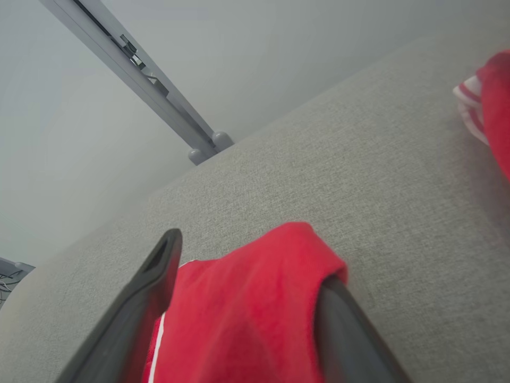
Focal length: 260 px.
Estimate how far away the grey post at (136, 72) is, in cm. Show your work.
True size ~ 7.2 cm
Endpoints: (125, 83), (151, 58)
Size in the image = sqrt((151 - 125)**2 + (83 - 58)**2) = 36 px
Depth = focal length * true size / size in the image = 260 * 7.2 / 36 = 52.0 cm
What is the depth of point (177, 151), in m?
0.65
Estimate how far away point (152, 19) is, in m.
0.44
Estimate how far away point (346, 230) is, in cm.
17.8
